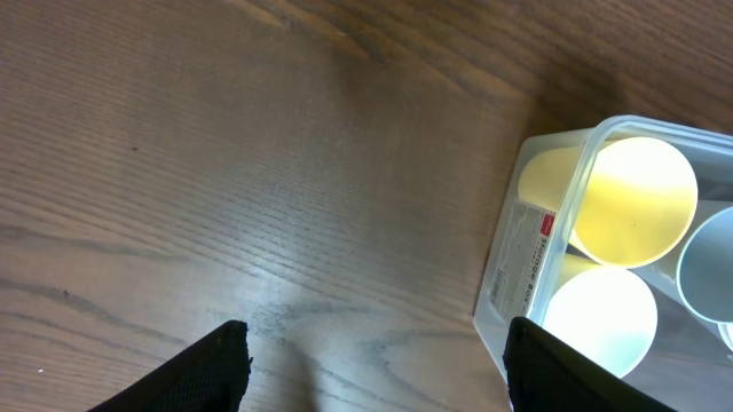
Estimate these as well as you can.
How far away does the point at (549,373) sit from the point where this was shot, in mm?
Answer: The camera is 73 millimetres from the point at (549,373).
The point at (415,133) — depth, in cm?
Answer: 27.7 centimetres, roughly.
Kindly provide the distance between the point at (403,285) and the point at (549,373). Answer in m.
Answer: I'd say 0.228 metres.
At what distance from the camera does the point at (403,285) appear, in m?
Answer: Roughly 0.299 metres.
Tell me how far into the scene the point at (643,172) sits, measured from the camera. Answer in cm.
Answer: Roughly 22.0 centimetres.
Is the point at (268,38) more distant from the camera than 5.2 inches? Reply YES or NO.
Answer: YES
